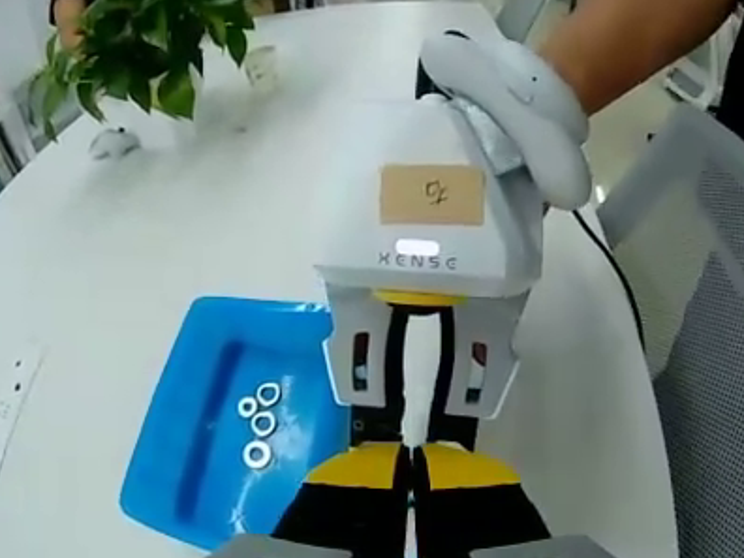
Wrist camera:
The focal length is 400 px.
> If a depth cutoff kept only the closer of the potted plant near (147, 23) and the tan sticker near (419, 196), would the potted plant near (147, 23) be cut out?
Yes
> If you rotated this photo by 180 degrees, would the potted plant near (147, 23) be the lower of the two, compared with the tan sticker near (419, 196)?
Yes
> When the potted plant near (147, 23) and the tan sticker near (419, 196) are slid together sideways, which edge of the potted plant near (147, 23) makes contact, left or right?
Right
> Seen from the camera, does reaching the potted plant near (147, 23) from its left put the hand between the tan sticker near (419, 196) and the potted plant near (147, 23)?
No
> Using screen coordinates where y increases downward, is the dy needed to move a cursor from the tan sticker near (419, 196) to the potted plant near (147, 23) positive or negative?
Negative
